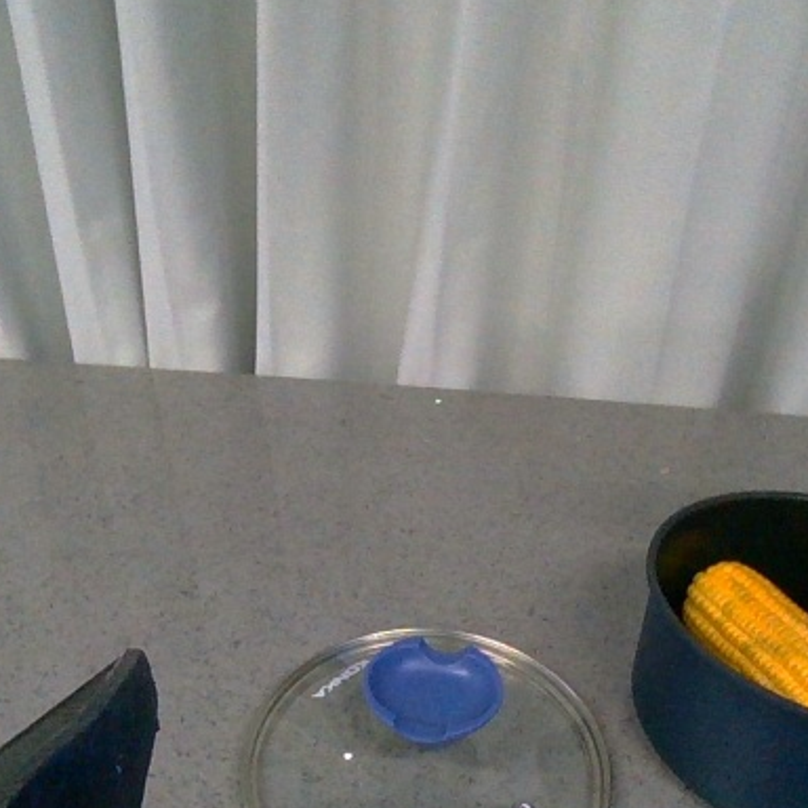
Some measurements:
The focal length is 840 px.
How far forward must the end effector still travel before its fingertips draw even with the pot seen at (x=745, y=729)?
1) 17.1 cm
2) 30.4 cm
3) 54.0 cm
1)
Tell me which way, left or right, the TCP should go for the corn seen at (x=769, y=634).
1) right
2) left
1)
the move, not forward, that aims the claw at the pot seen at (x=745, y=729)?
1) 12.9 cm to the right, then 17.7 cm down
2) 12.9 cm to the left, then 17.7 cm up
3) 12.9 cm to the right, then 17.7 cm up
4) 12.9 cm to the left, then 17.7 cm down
1)
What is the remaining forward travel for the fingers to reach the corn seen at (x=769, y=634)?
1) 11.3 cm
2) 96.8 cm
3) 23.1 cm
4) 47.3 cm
3)
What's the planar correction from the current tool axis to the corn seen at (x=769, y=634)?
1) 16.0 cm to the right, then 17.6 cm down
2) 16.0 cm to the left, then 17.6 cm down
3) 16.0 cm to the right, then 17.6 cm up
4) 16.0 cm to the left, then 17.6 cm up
1)
